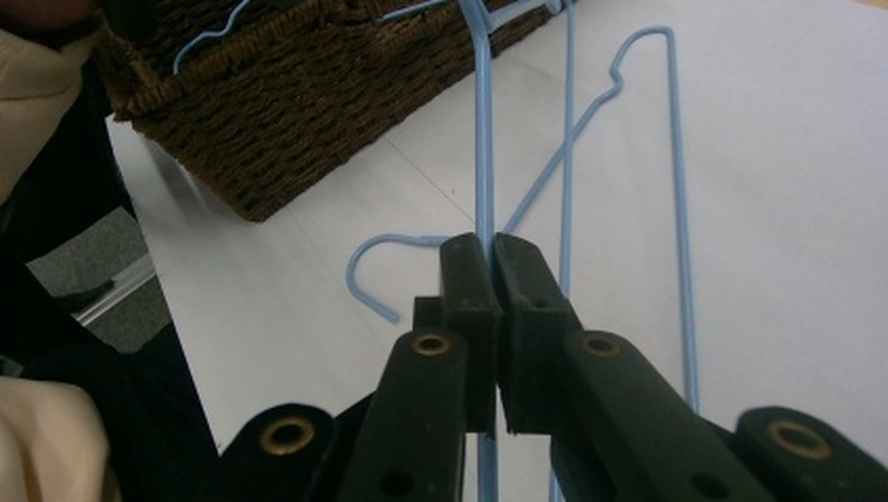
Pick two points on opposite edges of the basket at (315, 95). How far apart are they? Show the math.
Physical span ≈ 19.4 cm
Edges: (112, 110), (415, 110)
Span in the image = 415 - 112 = 303 px
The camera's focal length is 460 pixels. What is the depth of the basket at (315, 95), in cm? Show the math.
Distance from the camera = focal length × physical span / span in the image = 460 × 19.4 / 303 = 29.5 cm
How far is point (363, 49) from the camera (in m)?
0.293
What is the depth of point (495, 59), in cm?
36.8
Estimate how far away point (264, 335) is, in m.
0.286
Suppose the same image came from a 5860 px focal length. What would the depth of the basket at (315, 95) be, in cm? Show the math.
Distance from the camera = focal length × physical span / span in the image = 5860 × 19.4 / 303 = 375.2 cm
